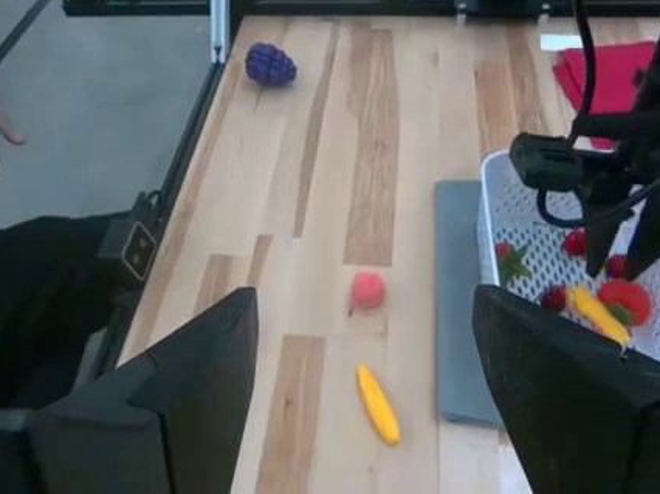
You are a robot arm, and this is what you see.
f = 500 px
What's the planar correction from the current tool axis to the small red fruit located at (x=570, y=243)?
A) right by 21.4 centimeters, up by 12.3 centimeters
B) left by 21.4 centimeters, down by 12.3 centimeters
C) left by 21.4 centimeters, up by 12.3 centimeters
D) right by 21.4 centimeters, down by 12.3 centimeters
D) right by 21.4 centimeters, down by 12.3 centimeters
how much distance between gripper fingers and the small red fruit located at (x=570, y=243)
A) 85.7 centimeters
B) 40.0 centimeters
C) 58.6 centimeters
B) 40.0 centimeters
